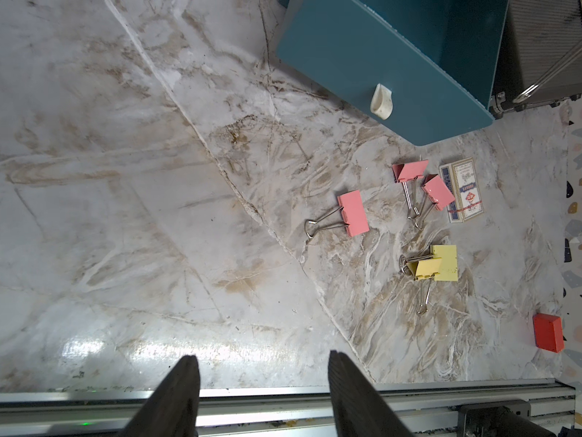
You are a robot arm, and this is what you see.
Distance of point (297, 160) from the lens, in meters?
About 0.295 meters from the camera.
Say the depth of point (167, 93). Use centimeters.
That's 23.0 centimeters.
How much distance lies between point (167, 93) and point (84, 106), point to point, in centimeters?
~7.0 centimeters
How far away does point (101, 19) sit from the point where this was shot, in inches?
Estimated at 8.2 inches.
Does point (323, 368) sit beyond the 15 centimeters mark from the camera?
Yes
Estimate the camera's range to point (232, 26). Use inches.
It's about 10.5 inches away.
